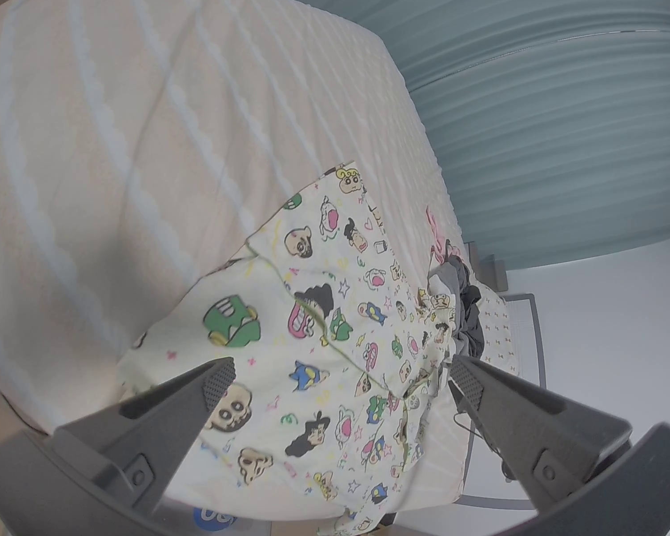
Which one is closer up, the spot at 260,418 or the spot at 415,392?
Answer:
The spot at 260,418.
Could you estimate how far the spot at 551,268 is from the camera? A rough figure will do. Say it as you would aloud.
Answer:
One thousand five hundred thirteen millimetres.
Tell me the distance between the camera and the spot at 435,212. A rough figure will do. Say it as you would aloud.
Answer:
Eight hundred thirty-seven millimetres.
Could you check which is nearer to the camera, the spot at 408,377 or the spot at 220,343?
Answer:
The spot at 220,343.
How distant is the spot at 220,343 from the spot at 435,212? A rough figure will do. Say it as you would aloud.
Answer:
Eight hundred sixty-seven millimetres.
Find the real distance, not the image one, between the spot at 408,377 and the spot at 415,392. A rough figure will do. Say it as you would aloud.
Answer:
Forty-four millimetres.
